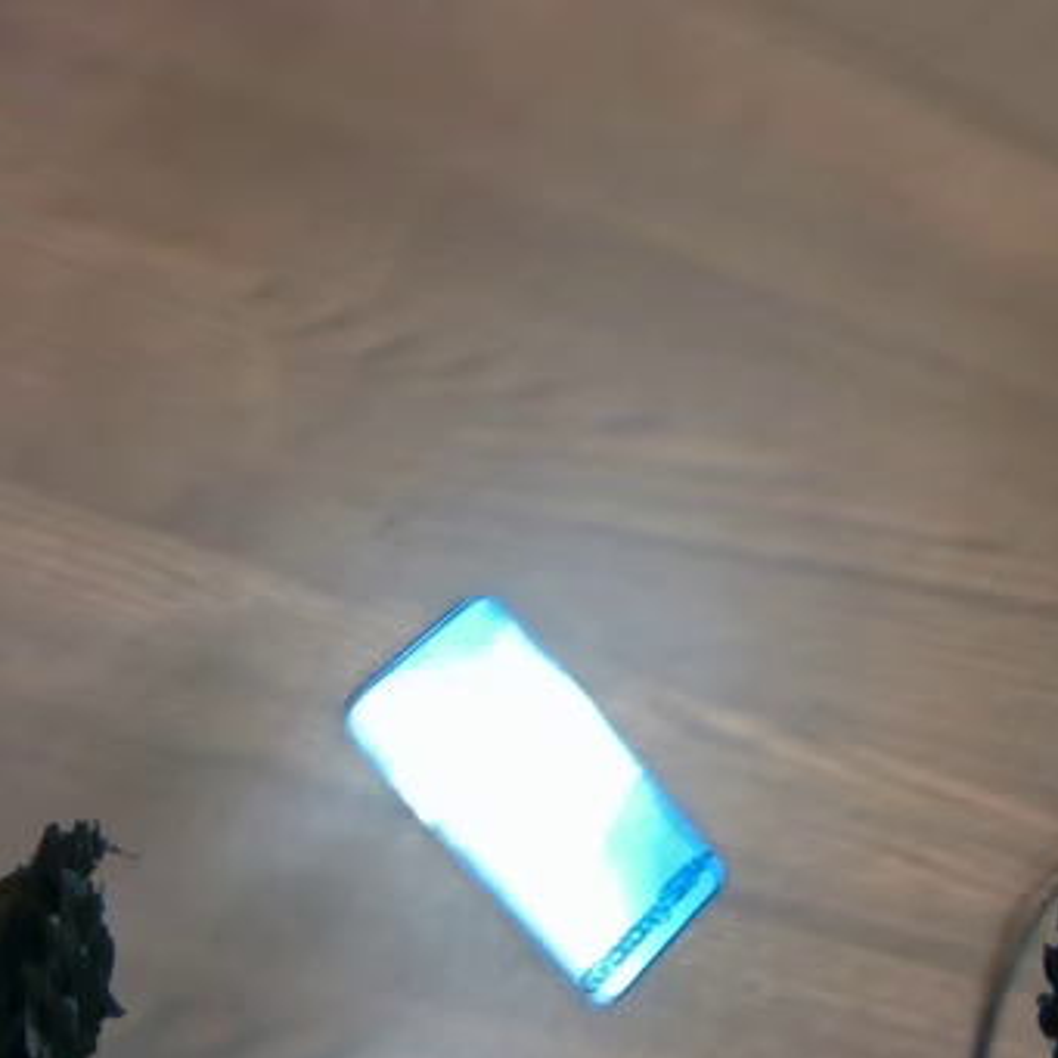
I'd like the distance from the camera to the phone at (x=513, y=771).
(A) 56.3 inches
(B) 106.1 inches
(C) 29.9 inches
(D) 15.9 inches
Answer: D
Actual length of the phone at (x=513, y=771), please.
(A) 12.9 inches
(B) 8.9 inches
(C) 6.2 inches
Answer: C
Would you mind estimating how wide the phone at (x=513, y=771) is?
(A) 0.3 inches
(B) 0.7 inches
(C) 3.2 inches
(D) 1.5 inches
Answer: C
